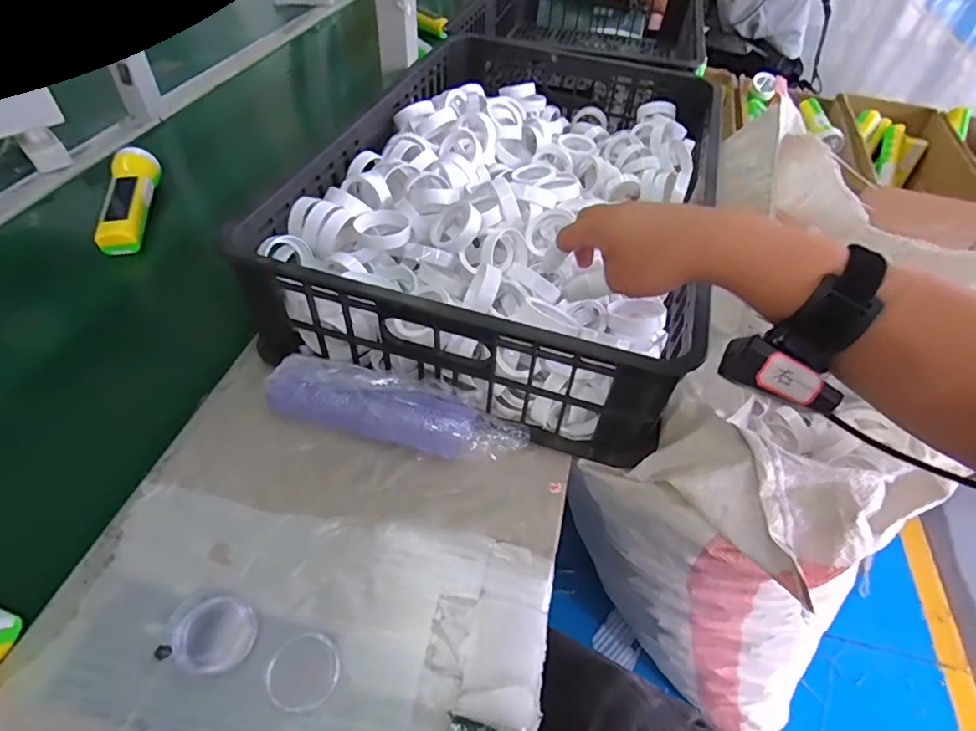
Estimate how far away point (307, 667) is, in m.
0.347
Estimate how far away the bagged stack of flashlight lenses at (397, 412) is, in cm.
46.1
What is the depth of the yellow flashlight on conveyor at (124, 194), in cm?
66.0
